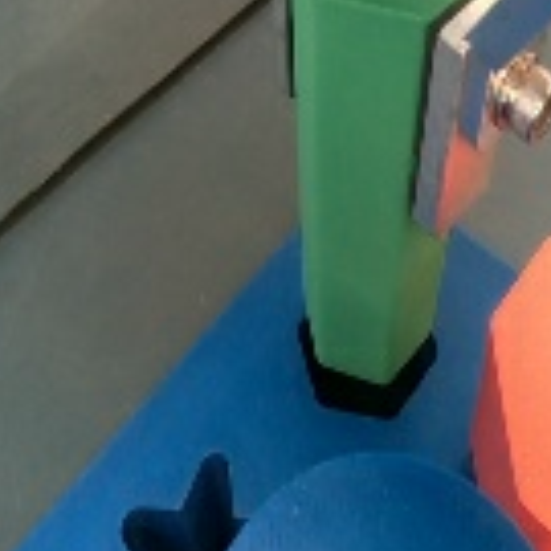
the point at (275,512) distance from viewpoint: 7.2 cm
relative depth the point at (181,483) wrt the point at (353,165): 3.5 cm
dist the point at (51,316) to the point at (275,512): 23.4 cm
